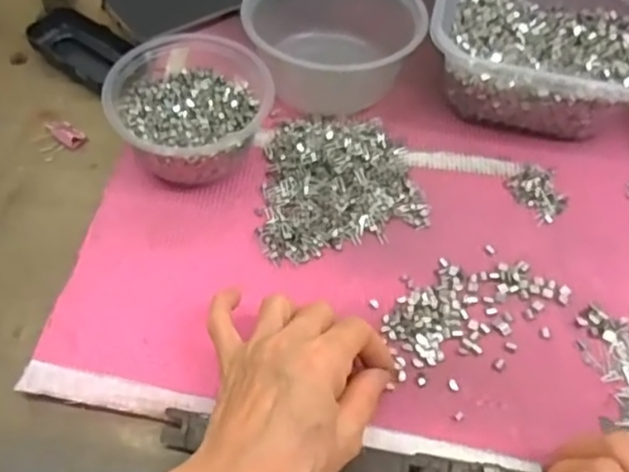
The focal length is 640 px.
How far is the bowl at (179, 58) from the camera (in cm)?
46.8
